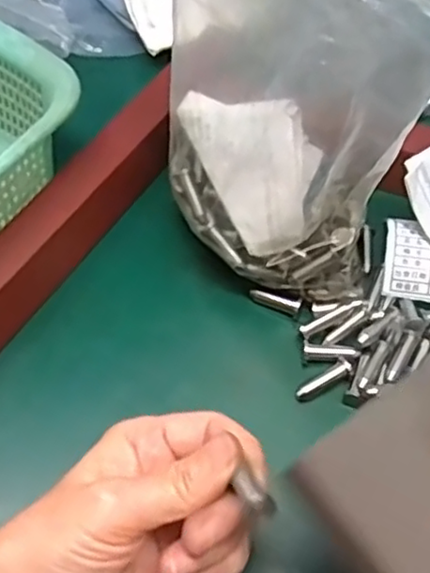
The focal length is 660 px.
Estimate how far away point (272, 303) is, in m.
0.355
